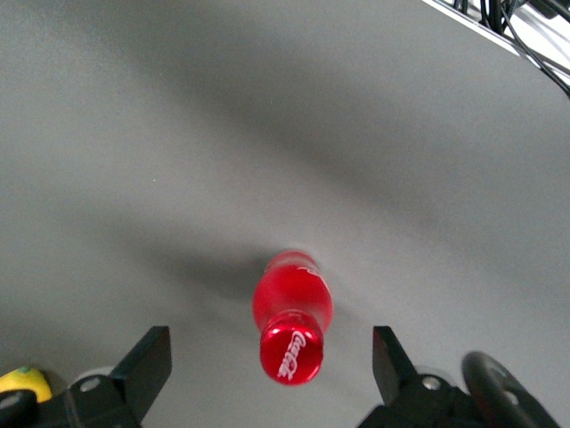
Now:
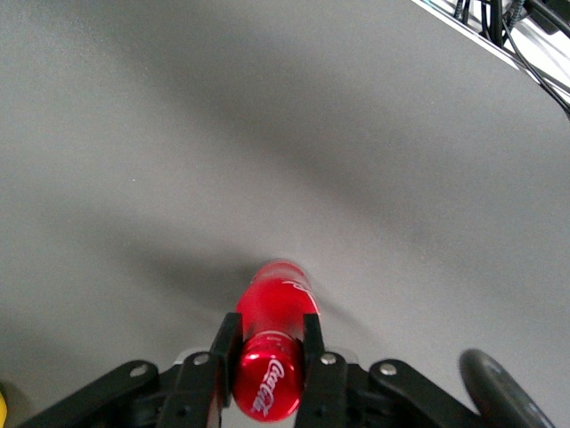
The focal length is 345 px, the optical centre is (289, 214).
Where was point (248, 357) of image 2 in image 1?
[271, 331]
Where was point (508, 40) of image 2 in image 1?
[508, 27]
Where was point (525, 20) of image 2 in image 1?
[525, 6]
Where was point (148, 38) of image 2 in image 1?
[161, 45]
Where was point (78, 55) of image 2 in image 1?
[97, 65]
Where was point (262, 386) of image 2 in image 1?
[286, 354]
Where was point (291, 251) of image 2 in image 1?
[305, 240]
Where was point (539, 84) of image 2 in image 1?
[539, 68]
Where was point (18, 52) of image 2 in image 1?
[42, 65]
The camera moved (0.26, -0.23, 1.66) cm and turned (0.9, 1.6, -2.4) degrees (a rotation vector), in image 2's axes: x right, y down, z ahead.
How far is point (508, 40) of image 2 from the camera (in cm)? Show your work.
Same point in image 1: (508, 27)
Lens distortion: small
Corrected for the turn = (508, 27) rotated by (-0.9, -1.6, 2.4) degrees = (500, 46)
Disparity in x = 500 − 508 = -8 px, too small to triangulate
Depth by eye ≈ 31.6 cm
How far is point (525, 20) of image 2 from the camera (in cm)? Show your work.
Same point in image 1: (525, 6)
Lens distortion: small
Corrected for the turn = (525, 6) rotated by (-0.9, -1.6, 2.4) degrees = (517, 27)
Disparity in x = 517 − 525 = -8 px, too small to triangulate
Depth by eye ≈ 32.8 cm
